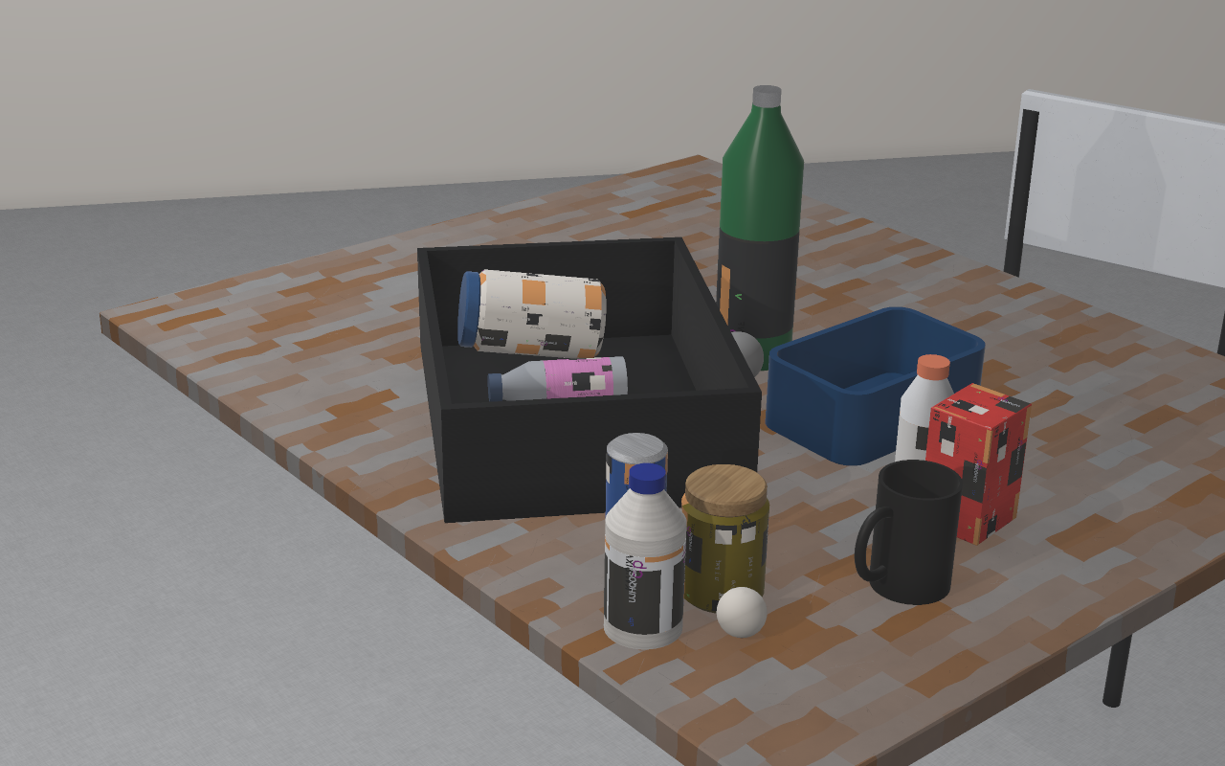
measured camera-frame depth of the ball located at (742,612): 5 ft.
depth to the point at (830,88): 17 ft.
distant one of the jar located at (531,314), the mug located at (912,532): The jar.
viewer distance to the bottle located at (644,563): 5 ft.
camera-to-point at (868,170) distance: 17 ft.
